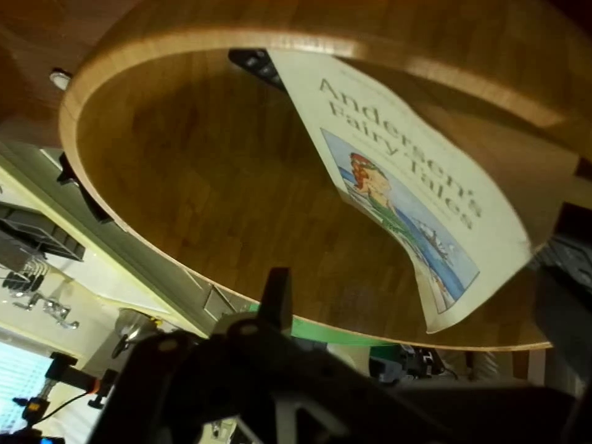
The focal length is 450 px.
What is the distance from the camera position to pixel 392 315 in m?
0.340

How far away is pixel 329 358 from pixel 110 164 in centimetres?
20.7

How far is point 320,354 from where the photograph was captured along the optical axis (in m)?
0.097

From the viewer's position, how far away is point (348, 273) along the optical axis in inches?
14.18

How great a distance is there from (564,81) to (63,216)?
1431mm

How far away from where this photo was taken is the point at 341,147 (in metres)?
0.228

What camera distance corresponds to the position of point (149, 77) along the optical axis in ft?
0.808

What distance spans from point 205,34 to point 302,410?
3.95 inches

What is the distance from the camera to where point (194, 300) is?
222.7cm

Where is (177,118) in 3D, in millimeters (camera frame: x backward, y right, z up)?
(-296, -75, 66)

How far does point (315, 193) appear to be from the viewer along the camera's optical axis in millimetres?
365

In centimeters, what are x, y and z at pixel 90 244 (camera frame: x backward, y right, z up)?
(-150.2, -65.1, -7.3)

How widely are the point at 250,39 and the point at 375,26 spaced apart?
3.4 cm

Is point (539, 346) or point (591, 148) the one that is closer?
point (591, 148)

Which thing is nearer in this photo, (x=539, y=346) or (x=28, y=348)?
(x=539, y=346)

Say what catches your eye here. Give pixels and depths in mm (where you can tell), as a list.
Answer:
- wooden bowl (212, 153): 329 mm
- white book (402, 142)

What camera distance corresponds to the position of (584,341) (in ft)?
0.404

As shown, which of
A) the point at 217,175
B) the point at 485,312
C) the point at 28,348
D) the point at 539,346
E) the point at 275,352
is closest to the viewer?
the point at 275,352
